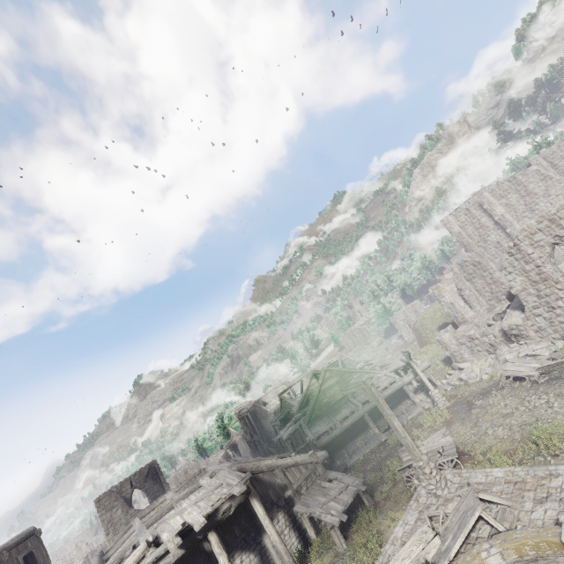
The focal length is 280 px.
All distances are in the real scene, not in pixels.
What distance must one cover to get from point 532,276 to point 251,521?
910 inches

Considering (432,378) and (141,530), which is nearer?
(141,530)

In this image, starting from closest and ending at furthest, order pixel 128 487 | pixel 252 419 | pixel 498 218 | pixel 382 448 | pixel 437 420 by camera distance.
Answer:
pixel 437 420 → pixel 382 448 → pixel 128 487 → pixel 498 218 → pixel 252 419

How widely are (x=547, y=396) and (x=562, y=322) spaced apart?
22.5ft

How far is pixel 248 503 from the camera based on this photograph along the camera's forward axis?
49.9ft

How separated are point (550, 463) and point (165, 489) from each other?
3324 cm

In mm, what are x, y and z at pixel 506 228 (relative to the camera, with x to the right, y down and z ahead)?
(27836, -6617, 35000)

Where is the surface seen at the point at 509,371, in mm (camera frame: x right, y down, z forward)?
(14528, 5704, 17984)

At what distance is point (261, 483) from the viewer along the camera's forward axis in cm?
1611

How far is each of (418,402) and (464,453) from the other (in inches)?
342

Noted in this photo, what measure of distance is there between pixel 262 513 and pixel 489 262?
130ft

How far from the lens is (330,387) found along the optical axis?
25.4 metres

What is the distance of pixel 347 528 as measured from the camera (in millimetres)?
14648

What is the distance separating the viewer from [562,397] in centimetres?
1405

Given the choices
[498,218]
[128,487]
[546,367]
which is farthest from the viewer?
[498,218]

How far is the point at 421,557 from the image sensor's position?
8445 mm

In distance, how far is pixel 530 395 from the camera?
621 inches

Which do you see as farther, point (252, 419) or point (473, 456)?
point (252, 419)

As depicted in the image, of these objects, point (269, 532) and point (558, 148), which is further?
point (558, 148)

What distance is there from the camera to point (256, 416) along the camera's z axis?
57938 mm

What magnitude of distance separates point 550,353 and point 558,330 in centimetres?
320

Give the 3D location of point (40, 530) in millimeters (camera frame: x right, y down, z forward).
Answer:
(-14650, 15023, 17078)

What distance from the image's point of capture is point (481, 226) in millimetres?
37125
